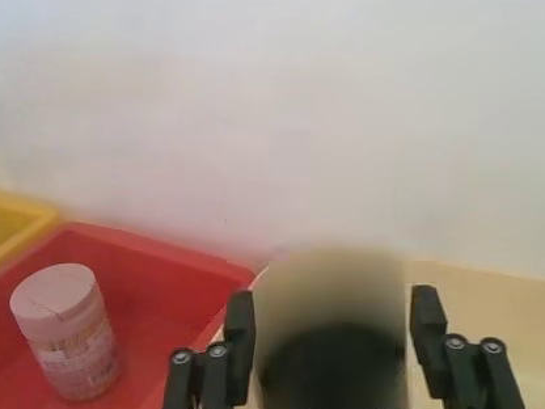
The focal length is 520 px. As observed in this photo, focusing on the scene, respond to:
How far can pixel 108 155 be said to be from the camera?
15.43 inches

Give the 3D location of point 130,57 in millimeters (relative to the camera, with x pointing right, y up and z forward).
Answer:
(-90, 94, 334)

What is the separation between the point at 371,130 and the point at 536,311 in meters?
0.146

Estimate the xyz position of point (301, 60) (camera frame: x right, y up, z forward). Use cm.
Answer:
(1.7, 8.1, 29.0)

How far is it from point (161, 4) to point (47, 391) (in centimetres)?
26.7

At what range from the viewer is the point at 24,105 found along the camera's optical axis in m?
0.402

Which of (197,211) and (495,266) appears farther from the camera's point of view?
(197,211)

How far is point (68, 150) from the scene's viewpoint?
0.409 metres

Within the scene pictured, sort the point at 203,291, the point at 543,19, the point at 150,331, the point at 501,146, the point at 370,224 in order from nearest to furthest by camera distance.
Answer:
1. the point at 543,19
2. the point at 501,146
3. the point at 370,224
4. the point at 203,291
5. the point at 150,331

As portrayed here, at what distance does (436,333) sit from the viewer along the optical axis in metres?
0.154

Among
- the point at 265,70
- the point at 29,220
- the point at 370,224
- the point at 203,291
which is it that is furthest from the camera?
the point at 29,220

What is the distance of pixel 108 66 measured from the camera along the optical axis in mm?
346

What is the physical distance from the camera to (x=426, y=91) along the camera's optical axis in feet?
0.886

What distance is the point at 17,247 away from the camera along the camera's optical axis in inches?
15.64

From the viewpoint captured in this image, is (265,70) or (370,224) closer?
(265,70)

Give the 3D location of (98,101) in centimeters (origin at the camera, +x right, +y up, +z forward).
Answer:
(-12.0, 7.2, 36.6)

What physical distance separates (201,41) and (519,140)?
0.621ft

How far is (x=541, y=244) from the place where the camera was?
0.948 ft

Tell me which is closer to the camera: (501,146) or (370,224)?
(501,146)

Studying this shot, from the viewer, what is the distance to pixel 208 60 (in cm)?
31.3

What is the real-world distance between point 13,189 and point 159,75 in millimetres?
219

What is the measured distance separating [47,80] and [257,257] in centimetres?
19.6

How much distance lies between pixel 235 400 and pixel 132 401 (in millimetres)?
236
